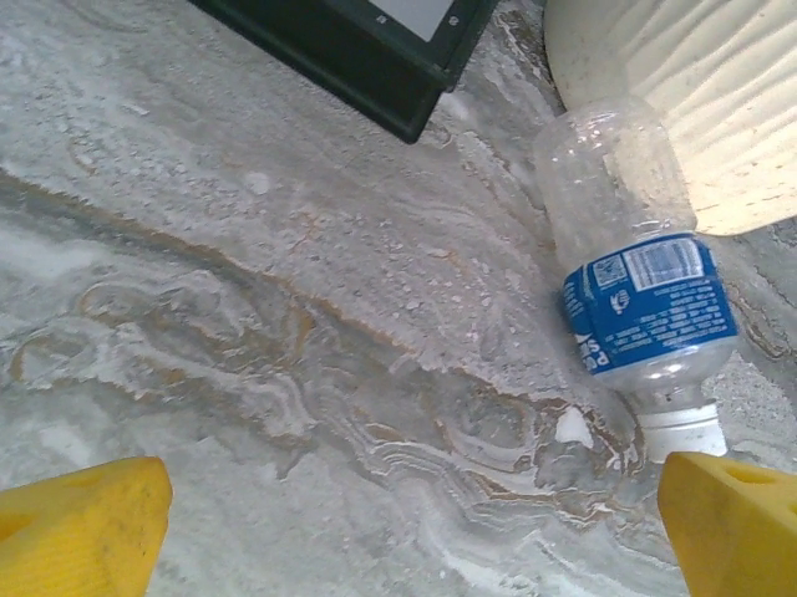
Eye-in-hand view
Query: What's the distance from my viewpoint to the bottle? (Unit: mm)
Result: 196
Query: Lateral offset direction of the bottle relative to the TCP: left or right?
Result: right
